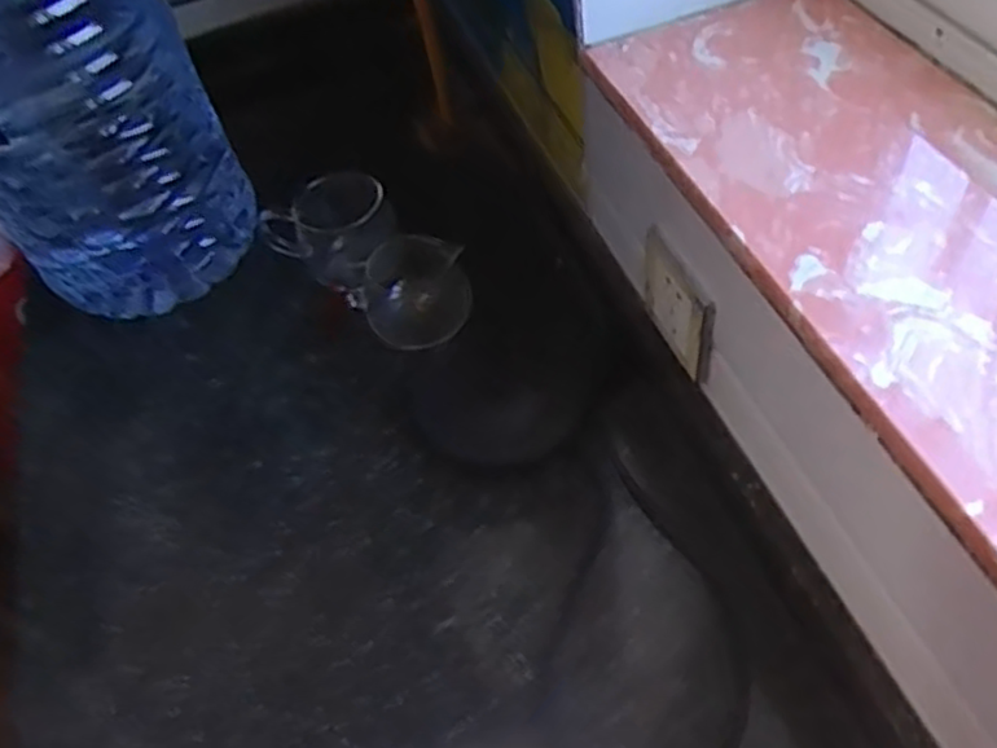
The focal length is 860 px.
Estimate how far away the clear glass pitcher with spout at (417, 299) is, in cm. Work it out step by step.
Opposite edges: (417, 234), (417, 351)
True size ≈ 10.7 cm
Size in the image = 351 − 234 = 117 px
Distance = focal length × true size ÷ size in the image = 860 × 10.7 ÷ 117 = 78.6 cm
